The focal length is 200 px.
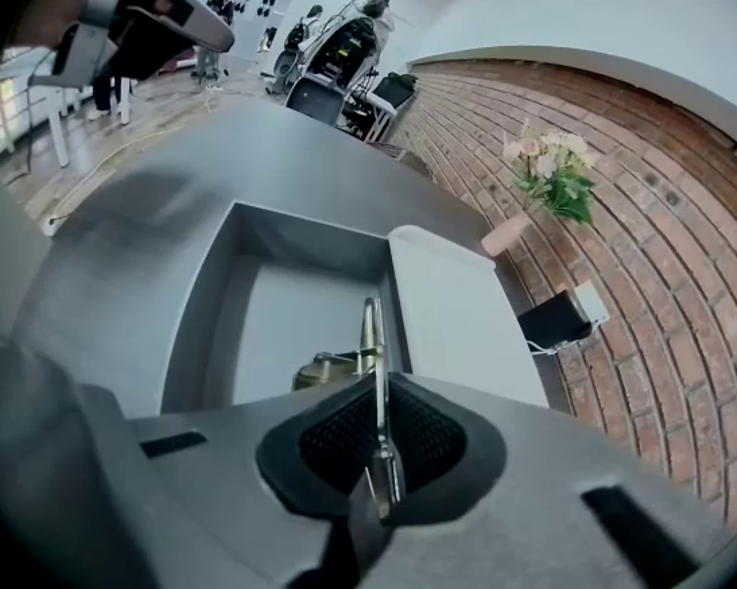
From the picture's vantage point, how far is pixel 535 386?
14.1cm

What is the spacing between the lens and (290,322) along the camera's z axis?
153 mm

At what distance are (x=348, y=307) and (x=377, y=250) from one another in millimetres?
58

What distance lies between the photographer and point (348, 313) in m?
0.180

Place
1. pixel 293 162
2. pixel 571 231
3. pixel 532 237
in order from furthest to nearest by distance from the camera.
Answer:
pixel 532 237 → pixel 571 231 → pixel 293 162

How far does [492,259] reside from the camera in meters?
0.443

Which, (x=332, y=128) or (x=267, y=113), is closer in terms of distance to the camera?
(x=267, y=113)

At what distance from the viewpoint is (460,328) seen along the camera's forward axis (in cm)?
13.8

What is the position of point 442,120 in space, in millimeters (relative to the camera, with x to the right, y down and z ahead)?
(496, -1191, 1046)

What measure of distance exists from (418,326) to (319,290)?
95 millimetres

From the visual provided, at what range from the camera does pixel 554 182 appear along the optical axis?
26.6 centimetres

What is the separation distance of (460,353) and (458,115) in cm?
145.3

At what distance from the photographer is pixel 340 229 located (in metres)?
0.150

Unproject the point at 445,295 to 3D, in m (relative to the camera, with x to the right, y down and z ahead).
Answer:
(0.059, 0.002, 0.149)

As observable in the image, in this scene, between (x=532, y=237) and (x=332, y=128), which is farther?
(x=532, y=237)

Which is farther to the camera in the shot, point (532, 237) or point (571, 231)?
point (532, 237)

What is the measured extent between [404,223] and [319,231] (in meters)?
0.214

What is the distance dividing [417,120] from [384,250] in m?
2.071

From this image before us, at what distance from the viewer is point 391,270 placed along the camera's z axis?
152 millimetres

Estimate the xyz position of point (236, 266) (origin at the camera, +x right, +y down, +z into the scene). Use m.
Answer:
(-0.110, -0.021, 0.153)

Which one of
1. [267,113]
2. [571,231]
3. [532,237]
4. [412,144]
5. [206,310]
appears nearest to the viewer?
[206,310]

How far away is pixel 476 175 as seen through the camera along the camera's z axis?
71.2 cm

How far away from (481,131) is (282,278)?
3.675 feet
